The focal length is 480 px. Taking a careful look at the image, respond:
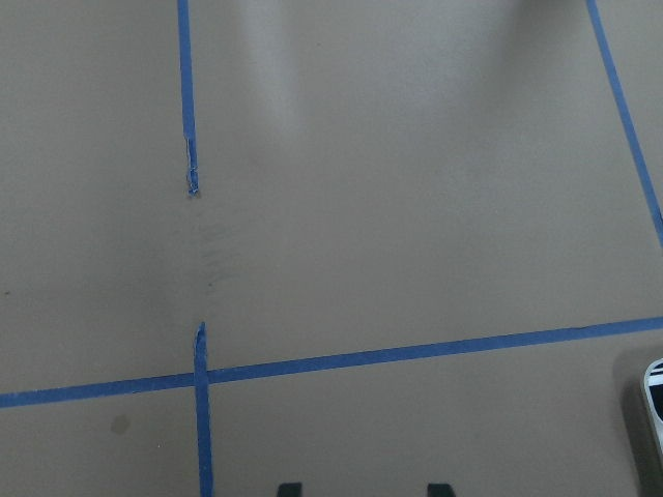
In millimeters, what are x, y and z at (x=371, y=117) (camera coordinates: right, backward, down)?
(36, -429, -119)

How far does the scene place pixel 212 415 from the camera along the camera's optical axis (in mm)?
357

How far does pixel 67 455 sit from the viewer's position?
34.4cm

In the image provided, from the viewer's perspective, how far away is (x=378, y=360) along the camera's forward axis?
37.5cm

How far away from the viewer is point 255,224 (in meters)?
0.397

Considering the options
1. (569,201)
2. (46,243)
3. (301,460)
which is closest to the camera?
(301,460)

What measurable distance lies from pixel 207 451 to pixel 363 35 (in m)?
0.382

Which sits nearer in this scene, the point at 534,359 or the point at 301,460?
the point at 301,460

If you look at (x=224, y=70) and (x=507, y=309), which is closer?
(x=507, y=309)

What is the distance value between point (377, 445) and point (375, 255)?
147 millimetres

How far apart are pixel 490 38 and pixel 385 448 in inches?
15.00

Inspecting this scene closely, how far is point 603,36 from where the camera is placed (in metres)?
0.468

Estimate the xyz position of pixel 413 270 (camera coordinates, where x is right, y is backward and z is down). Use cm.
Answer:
(6.8, -39.5, 1.7)

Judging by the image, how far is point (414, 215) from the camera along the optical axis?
0.407 metres

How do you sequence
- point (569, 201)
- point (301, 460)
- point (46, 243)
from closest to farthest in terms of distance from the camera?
point (301, 460) → point (46, 243) → point (569, 201)

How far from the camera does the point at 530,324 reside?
38.9 centimetres

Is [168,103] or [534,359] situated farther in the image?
[168,103]

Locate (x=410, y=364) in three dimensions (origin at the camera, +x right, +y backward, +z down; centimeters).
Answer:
(6.2, -37.5, 8.9)

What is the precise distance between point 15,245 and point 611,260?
19.29 inches

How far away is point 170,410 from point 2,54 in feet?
1.132

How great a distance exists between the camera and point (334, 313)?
1.254 feet

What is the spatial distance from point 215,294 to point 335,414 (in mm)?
131

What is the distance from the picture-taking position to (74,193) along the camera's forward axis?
394mm
